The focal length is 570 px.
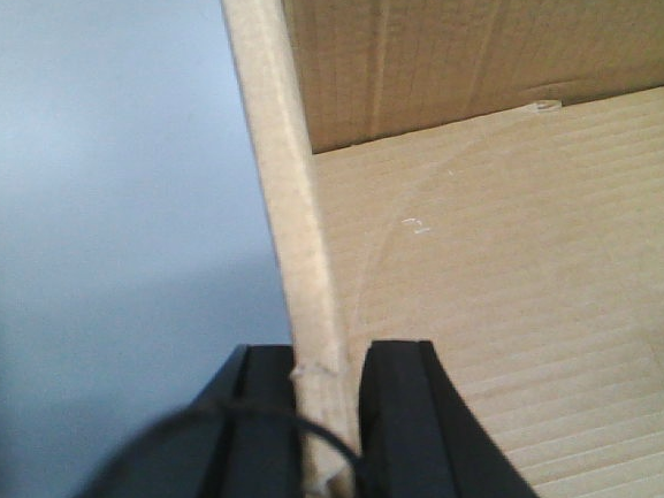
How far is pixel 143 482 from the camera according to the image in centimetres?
6.9

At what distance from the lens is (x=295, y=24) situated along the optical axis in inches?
9.41

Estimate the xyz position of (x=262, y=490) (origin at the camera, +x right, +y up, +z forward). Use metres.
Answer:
(-0.009, -0.030, 0.074)

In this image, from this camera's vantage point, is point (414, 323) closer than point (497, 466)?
No

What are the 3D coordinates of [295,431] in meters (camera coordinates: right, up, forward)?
(-0.005, -0.026, 0.084)

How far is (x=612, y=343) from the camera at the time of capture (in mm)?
291

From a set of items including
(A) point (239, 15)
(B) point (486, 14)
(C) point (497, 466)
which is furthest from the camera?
(B) point (486, 14)

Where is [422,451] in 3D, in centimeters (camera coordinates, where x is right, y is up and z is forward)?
(1.2, -2.7, 7.8)

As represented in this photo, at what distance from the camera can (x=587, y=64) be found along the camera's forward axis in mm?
315

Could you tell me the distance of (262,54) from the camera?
10.6 centimetres

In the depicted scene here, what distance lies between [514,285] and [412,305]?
0.055 m

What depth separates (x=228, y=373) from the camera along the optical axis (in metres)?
0.101

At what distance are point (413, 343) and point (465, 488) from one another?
39mm

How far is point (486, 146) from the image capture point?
331 millimetres

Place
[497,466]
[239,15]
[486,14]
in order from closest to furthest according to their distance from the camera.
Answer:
[497,466] → [239,15] → [486,14]

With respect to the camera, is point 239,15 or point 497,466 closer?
point 497,466

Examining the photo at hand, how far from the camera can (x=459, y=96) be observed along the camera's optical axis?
1.033 ft

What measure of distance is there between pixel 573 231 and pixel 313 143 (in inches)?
5.94

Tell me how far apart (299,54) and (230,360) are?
18.5cm

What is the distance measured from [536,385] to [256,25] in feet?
0.774

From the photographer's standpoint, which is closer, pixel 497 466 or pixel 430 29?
pixel 497 466

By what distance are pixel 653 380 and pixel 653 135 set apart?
0.470ft

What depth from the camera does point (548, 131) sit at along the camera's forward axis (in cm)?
33.6
